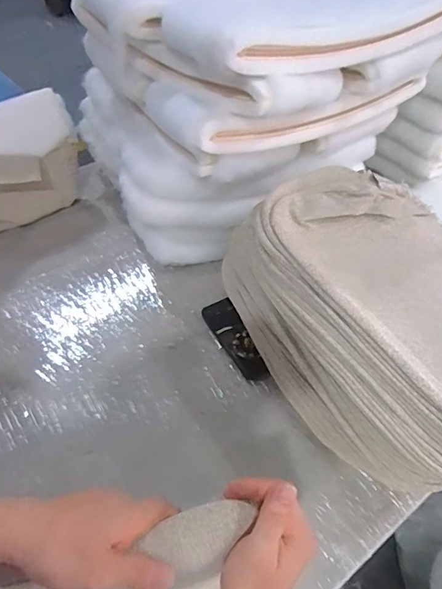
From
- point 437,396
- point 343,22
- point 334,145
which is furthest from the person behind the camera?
point 334,145

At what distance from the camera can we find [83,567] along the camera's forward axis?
327 mm

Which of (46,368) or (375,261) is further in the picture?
(46,368)

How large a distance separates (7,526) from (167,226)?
1.792 feet

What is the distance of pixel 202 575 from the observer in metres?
0.41

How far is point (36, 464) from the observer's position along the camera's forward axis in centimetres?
61.8

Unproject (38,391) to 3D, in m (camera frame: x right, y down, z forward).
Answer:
(-0.292, 0.157, 0.691)

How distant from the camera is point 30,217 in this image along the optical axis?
94.9 centimetres

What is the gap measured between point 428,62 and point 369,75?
132 mm

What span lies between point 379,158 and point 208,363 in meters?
0.58

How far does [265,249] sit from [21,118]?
2.021 ft

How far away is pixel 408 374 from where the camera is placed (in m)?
0.47

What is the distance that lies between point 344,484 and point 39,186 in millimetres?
809

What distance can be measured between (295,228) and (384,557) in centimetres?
104.4

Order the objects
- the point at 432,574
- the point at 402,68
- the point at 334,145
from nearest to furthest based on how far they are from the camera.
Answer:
the point at 402,68, the point at 334,145, the point at 432,574

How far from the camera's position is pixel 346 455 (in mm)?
573

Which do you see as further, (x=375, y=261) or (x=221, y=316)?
(x=221, y=316)

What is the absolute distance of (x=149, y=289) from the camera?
0.82 m

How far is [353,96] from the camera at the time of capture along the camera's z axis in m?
0.68

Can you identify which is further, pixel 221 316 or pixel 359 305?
pixel 221 316

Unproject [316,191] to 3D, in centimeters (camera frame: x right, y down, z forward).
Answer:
(14.5, -15.5, 64.3)

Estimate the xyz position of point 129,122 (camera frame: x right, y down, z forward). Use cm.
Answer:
(-16.4, -31.2, 79.3)

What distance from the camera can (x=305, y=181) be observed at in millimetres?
662
